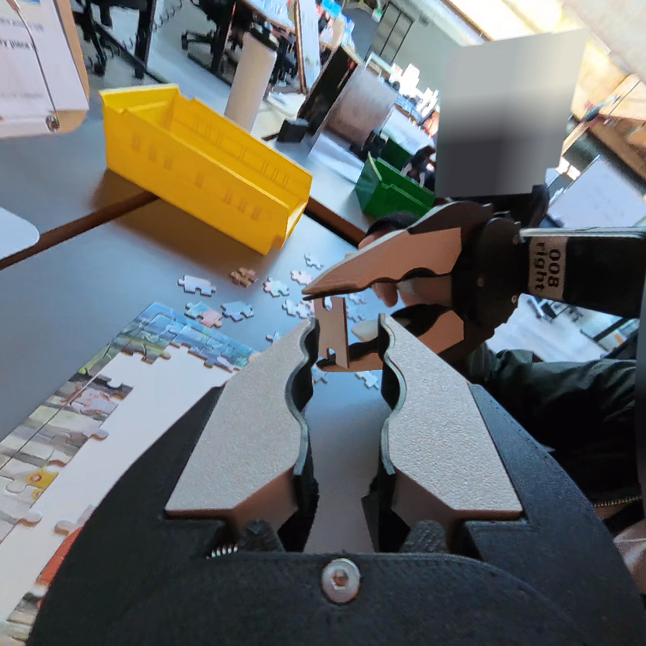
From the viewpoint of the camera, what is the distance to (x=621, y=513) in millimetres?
310

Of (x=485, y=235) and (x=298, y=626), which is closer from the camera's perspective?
(x=298, y=626)

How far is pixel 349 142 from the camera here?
1.515 meters

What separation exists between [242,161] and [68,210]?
1.119 feet

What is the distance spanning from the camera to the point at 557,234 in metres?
0.193

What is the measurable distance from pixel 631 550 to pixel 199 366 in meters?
0.483

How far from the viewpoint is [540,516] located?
56 mm

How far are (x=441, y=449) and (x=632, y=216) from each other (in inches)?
179.29

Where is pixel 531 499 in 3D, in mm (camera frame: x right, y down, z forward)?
(41, 35, 59)

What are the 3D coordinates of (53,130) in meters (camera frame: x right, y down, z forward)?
(-0.231, -0.163, 0.324)

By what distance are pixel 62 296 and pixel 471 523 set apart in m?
0.427

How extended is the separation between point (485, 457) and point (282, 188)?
0.725 meters

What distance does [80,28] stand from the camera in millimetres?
2775

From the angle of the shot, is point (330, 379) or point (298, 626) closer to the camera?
point (298, 626)

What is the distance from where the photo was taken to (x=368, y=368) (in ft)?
0.565

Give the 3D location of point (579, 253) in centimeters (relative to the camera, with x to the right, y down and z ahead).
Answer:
(14.6, -3.8, 17.9)

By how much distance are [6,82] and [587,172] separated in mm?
4204

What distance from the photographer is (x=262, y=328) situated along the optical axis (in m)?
0.469

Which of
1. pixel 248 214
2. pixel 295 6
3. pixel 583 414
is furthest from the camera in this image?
pixel 295 6

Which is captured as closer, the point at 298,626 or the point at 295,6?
the point at 298,626

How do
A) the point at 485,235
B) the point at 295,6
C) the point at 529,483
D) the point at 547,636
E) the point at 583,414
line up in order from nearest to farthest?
the point at 547,636 < the point at 529,483 < the point at 485,235 < the point at 583,414 < the point at 295,6

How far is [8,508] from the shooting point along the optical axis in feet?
0.755

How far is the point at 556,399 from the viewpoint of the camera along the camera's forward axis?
1.299 ft
